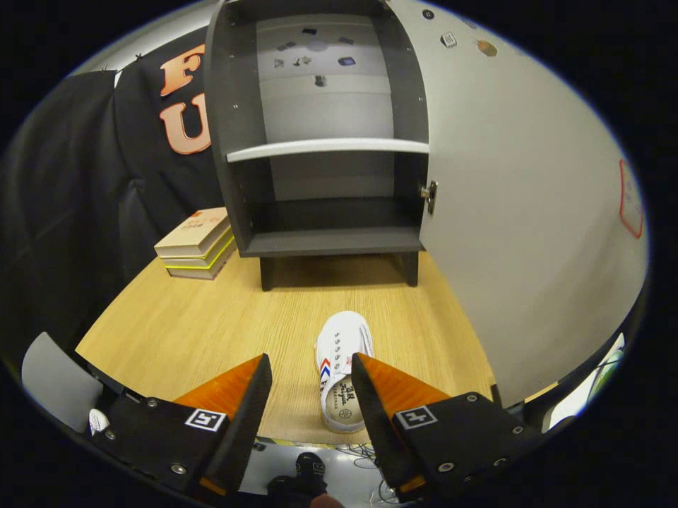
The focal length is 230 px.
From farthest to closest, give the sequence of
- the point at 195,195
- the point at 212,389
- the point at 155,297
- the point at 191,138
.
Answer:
the point at 195,195 > the point at 191,138 > the point at 155,297 > the point at 212,389

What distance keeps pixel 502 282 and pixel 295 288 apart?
1.280ft

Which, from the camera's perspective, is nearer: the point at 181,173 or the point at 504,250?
the point at 504,250

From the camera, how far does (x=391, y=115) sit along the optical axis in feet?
1.623

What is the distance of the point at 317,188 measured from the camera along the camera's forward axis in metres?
0.633

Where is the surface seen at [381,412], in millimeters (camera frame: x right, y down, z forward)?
(21, 79, 77)

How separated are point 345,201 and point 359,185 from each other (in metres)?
0.074

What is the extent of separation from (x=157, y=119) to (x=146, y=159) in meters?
0.221

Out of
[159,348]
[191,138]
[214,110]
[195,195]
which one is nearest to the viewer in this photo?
[214,110]

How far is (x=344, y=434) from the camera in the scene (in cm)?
21.2

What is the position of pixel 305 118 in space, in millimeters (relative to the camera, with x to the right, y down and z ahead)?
(-74, -404, 496)

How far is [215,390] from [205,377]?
29.1 cm

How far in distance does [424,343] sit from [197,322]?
0.442 metres

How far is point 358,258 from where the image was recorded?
56.9cm

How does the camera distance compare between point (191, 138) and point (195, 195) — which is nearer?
point (191, 138)

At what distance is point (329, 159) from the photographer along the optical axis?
22.90 inches

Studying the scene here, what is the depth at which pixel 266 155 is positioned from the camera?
0.320 metres

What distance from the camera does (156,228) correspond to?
32.31 inches

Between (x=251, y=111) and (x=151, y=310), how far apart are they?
598mm

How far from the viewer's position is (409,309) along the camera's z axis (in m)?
0.429

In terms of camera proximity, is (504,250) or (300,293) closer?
(504,250)

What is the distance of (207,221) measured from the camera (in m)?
0.561

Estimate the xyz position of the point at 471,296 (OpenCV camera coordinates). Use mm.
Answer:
(176, 61, 265)
